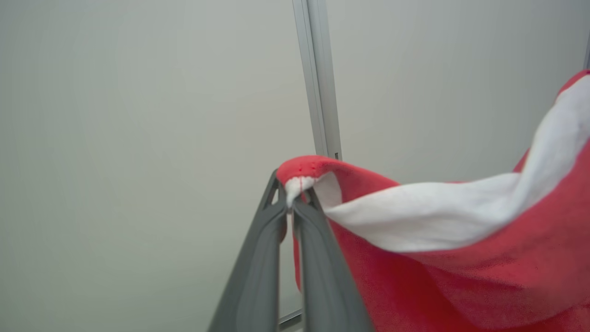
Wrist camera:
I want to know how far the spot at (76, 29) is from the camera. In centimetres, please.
Roughly 33.1 cm from the viewpoint.
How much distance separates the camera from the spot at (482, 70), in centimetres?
I'd say 56.7 cm.
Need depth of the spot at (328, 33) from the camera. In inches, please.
I'd estimate 17.2 in.
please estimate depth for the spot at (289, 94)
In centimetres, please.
44.6 cm.
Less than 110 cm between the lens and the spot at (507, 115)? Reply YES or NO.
YES.
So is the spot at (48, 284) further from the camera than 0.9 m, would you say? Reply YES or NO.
NO.
